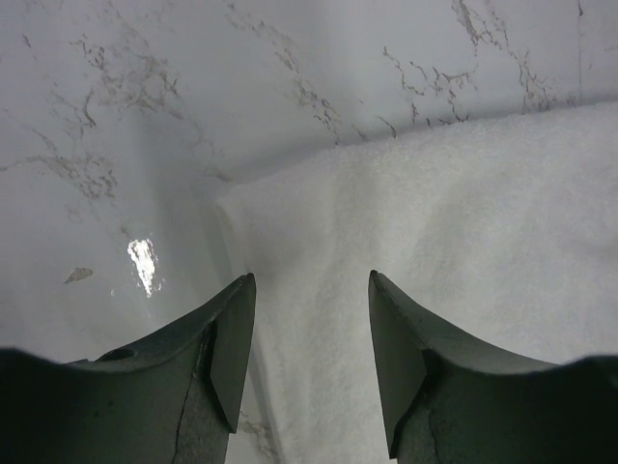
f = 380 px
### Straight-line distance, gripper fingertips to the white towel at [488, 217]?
118 mm

